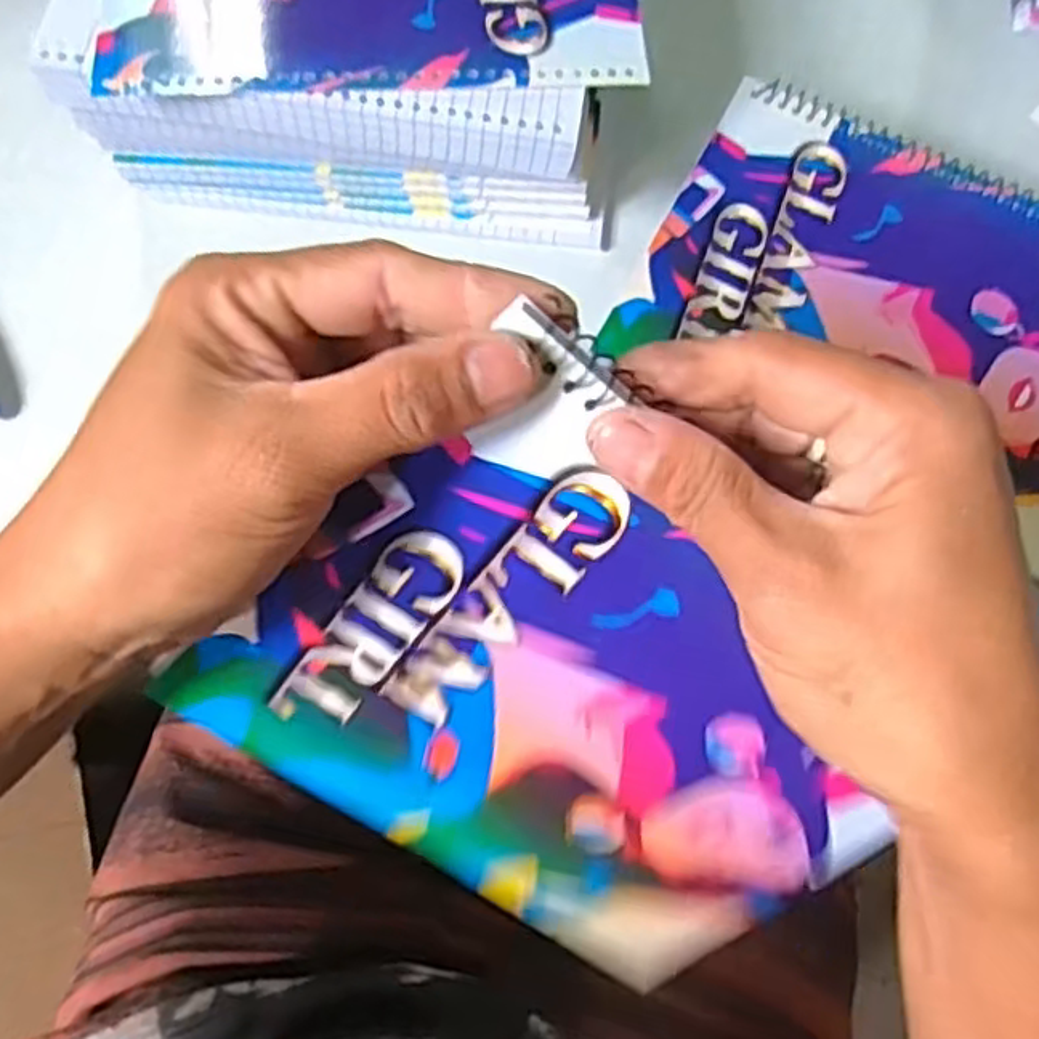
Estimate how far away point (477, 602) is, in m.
0.26
